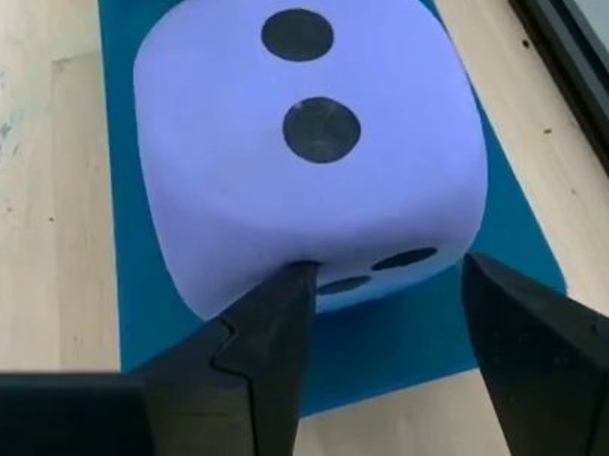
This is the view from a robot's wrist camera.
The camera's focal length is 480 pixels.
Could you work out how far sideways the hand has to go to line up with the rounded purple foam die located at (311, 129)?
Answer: left 0.016 m
